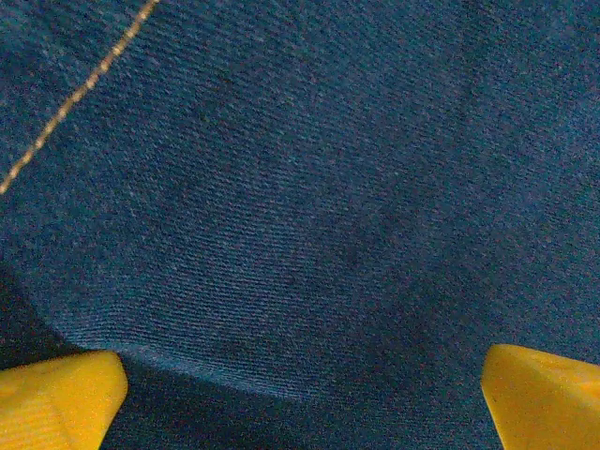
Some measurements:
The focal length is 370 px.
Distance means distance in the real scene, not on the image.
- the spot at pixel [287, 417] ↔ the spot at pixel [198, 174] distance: 2.9 in
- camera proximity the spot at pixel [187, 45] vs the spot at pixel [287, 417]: the spot at pixel [187, 45]
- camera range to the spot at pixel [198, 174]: 3.3 in
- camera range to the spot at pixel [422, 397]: 4.8 in
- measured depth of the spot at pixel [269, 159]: 3.4 in
